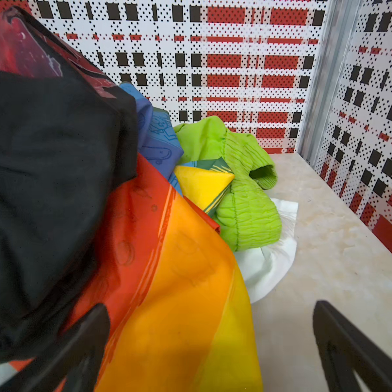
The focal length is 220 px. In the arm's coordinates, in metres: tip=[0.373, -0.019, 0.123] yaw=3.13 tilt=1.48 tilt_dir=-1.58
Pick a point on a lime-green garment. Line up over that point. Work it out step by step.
Lime-green garment: at (246, 210)
Going straight down, the gripper lands at: (209, 383)
Gap right in the image ≈ 0.035 m
Gap up in the image ≈ 0.121 m
Image right, in the arm's axes = (cos(yaw), sin(yaw)) = (cos(3.13), sin(3.13)) = (-1.000, 0.012)
Image up, in the arm's axes = (-sin(yaw), cos(yaw)) = (-0.012, -1.000)
Move = gap right × image right + gap up × image up = 0.035 × (-1.000, 0.012) + 0.121 × (-0.012, -1.000) = (-0.036, -0.121) m
New position = tip + move = (0.373, -0.019) + (-0.036, -0.121) = (0.337, -0.140) m
Distance to move = √((-0.036)² + (-0.121)²) = 0.126 m
Lined up already (within 0.02 m)? 0.126 ≥ 0.02, so no
